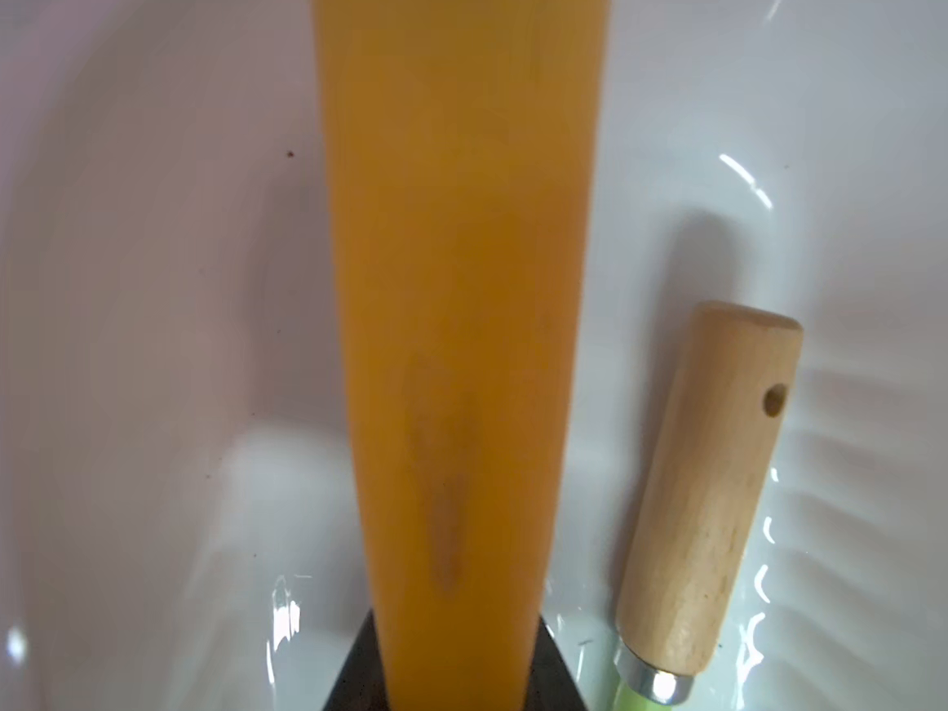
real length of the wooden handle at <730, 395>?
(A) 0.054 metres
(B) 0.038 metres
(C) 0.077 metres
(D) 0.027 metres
C
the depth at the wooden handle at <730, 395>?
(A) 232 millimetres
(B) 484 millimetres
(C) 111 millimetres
C
